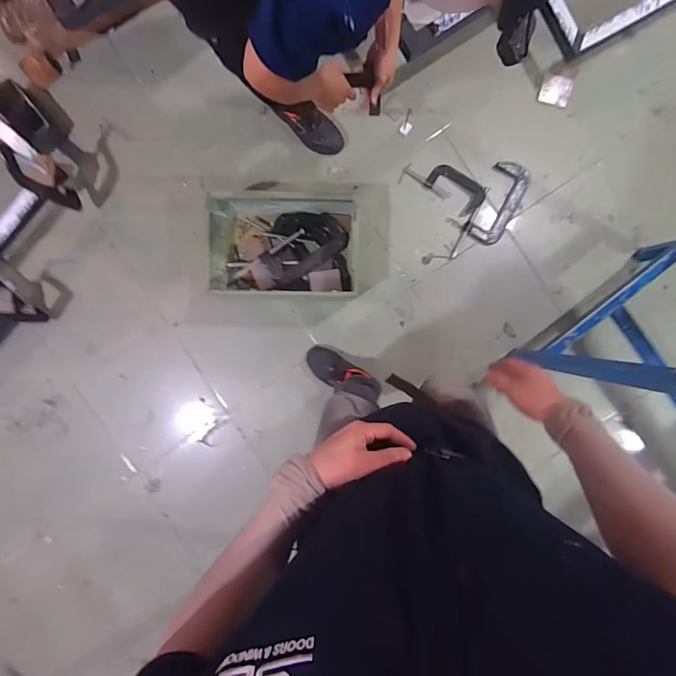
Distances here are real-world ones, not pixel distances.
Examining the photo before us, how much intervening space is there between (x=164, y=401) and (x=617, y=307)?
5.092 feet

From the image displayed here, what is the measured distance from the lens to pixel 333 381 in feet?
4.484

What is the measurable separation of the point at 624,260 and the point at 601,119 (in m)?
0.498

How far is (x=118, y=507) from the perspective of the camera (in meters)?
1.468

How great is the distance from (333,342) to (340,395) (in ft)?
1.635

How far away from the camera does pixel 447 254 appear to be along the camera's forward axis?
1414mm

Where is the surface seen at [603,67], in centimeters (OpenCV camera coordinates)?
(90.5, -92.3, 137.0)

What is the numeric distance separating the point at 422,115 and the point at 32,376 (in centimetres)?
164.0

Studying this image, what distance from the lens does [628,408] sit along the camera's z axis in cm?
142.2

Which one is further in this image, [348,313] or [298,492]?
[348,313]

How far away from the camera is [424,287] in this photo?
4.736 feet

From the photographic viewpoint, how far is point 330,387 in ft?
4.538

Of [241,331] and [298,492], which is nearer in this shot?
[298,492]

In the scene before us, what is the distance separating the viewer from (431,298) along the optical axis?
1452mm

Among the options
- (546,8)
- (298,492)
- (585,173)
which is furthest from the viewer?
(585,173)

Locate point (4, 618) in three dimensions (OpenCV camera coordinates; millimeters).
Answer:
(-1281, 1078, 1548)

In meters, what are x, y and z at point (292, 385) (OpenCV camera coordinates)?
(-0.165, 0.172, 1.442)

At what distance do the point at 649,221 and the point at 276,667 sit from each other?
180.3cm

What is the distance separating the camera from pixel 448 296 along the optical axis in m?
1.457

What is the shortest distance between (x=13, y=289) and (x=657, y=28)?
92.76 inches

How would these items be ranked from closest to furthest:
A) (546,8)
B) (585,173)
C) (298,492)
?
(298,492) < (546,8) < (585,173)

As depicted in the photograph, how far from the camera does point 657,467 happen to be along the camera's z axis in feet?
4.605
